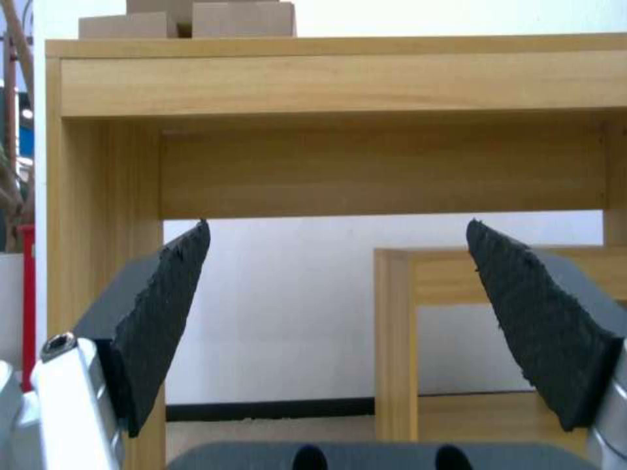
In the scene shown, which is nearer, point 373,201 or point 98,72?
point 98,72

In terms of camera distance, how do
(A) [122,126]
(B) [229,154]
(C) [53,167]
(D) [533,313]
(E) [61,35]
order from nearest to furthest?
(D) [533,313], (C) [53,167], (A) [122,126], (B) [229,154], (E) [61,35]

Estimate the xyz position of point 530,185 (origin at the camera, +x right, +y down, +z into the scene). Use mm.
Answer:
(621, -105, 902)

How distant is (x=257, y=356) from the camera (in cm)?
121.7

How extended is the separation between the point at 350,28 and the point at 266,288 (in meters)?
0.796

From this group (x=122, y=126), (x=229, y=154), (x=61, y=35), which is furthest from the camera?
(x=61, y=35)

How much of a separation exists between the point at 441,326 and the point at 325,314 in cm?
44.7

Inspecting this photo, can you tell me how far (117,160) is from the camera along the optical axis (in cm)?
70.9

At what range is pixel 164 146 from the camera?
2.952 ft

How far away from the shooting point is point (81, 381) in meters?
0.061

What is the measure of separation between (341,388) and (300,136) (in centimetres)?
73.7

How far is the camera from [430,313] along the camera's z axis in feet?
4.006

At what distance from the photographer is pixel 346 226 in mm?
1223

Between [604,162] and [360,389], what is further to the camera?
[360,389]

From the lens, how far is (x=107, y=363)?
0.070 m

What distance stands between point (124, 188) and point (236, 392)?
730 mm

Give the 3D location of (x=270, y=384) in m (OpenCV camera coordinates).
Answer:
(-0.168, 0.432, 1.214)

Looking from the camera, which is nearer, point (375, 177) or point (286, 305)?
point (375, 177)

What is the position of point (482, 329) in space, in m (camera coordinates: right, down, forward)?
(0.654, 0.278, 1.224)

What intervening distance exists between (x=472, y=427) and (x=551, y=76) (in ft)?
2.382

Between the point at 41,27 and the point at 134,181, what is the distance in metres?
0.878

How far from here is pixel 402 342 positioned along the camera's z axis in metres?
0.752

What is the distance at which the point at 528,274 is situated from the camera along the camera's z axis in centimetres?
9.2
